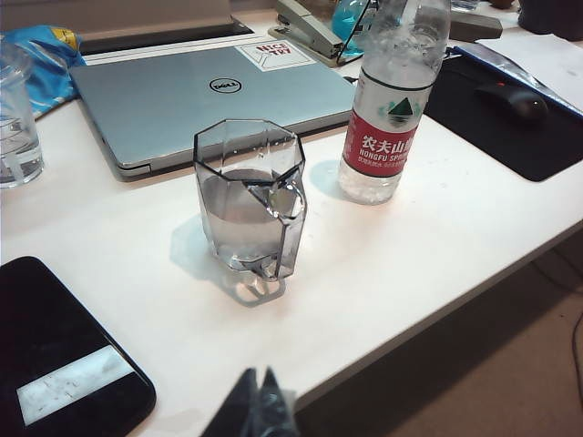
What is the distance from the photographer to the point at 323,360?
11.45 inches

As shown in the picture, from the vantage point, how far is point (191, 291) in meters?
0.322

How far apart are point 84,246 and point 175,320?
0.110m

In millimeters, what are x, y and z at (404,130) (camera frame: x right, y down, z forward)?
(91, -78, 361)

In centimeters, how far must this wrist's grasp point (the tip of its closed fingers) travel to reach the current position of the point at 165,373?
20.5

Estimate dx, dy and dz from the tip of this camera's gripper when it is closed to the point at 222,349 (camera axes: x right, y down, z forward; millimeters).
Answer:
(-44, 53, 195)

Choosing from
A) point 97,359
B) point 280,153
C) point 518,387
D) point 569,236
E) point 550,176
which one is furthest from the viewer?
point 518,387

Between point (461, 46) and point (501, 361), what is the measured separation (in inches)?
32.77

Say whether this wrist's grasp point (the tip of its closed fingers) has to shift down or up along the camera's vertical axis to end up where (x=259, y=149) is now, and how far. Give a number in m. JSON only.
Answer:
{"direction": "up", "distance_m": 0.094}

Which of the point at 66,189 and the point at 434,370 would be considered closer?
the point at 66,189

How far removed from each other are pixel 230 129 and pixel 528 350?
116.3 centimetres

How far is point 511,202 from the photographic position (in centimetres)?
44.4

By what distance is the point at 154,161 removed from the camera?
40.5cm

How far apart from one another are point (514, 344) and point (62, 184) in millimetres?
1188

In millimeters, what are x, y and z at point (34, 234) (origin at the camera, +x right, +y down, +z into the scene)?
(-222, 12, 348)

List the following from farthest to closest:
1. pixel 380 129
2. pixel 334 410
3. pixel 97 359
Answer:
1. pixel 334 410
2. pixel 380 129
3. pixel 97 359

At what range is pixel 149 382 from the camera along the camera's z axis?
0.852 feet

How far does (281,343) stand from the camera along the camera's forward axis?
29.7 centimetres

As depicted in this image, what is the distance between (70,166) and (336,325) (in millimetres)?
308

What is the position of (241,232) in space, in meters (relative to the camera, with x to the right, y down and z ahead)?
(-0.042, 0.009, 0.300)

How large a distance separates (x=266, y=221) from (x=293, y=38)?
0.504 m

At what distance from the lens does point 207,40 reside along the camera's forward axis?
2.185 feet

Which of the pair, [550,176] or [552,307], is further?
[552,307]

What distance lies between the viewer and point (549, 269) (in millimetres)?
1384

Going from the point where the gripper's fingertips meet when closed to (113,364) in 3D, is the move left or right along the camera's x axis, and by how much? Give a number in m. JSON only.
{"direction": "left", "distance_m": 0.109}

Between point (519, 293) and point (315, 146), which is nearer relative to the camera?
point (315, 146)

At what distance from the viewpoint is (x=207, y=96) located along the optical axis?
50.1 centimetres
